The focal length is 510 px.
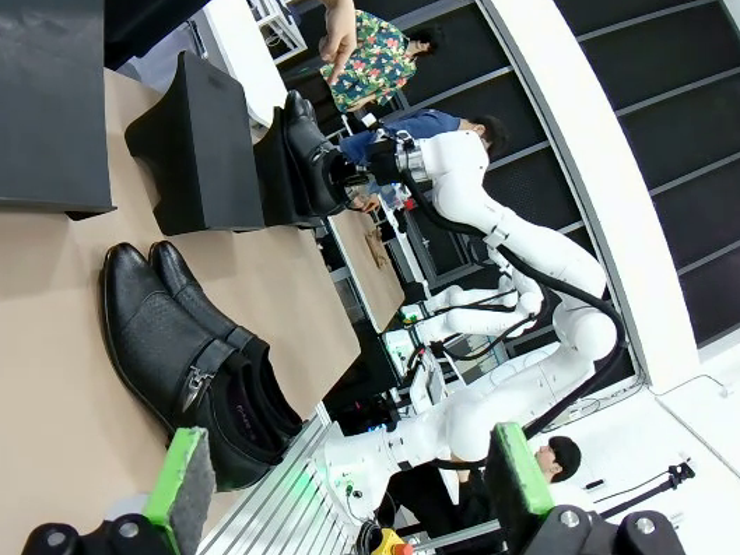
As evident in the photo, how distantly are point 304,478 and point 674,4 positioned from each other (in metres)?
5.574

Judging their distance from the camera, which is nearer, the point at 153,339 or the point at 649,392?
the point at 153,339

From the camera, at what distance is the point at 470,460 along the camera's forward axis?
1.010 metres

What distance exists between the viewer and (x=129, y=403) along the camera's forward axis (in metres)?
0.425

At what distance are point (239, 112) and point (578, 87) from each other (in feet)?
14.802

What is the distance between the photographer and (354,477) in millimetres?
1071

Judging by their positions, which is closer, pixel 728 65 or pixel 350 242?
pixel 350 242

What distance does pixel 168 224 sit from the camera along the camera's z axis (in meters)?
0.609

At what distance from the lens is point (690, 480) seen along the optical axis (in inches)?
114.65

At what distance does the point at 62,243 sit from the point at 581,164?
4732 mm

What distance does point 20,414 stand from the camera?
29.9 cm

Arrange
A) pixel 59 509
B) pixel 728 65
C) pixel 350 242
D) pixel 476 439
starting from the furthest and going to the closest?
pixel 728 65, pixel 350 242, pixel 476 439, pixel 59 509

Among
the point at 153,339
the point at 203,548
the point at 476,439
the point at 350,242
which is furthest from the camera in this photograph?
the point at 350,242

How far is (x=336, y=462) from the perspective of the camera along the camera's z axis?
42.61 inches

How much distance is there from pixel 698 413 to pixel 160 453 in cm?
448.9

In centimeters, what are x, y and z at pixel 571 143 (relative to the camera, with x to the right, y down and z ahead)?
(190.2, -127.5, 443.2)

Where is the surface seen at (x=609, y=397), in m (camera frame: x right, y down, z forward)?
(2.410, 1.184, 4.614)

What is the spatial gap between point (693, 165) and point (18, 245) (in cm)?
533.7

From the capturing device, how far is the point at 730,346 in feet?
13.715

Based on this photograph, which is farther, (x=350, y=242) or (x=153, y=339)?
(x=350, y=242)

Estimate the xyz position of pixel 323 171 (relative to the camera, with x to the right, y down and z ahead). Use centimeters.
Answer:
(-9.4, -21.8, 102.0)

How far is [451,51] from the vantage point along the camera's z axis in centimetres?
478.0

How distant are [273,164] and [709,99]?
506.4cm
